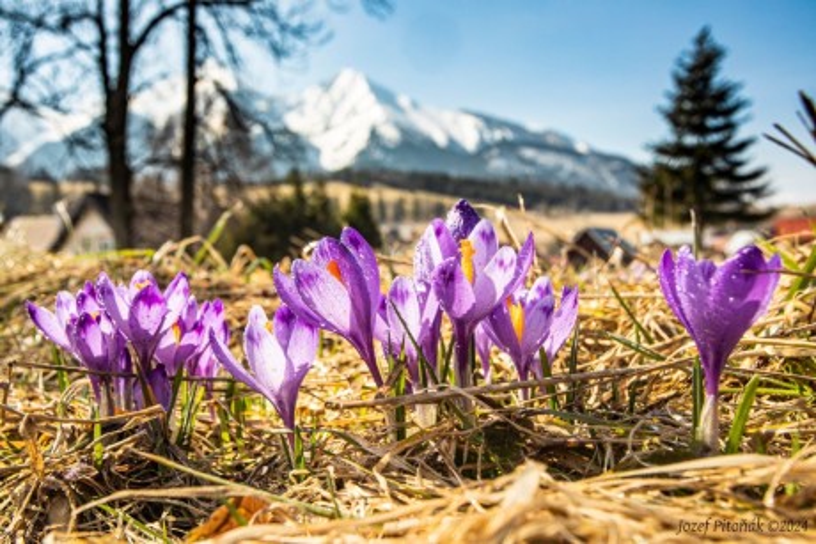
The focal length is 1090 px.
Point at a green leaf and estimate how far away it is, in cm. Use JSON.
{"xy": [742, 417], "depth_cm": 44.9}
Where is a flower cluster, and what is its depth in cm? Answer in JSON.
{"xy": [133, 337], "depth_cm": 54.6}
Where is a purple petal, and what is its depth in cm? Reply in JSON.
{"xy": [348, 280], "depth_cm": 49.9}
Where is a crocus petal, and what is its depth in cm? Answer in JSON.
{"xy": [263, 353], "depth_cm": 51.3}
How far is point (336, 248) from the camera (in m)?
0.493
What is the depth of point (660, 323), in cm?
72.1
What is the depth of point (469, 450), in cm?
50.5
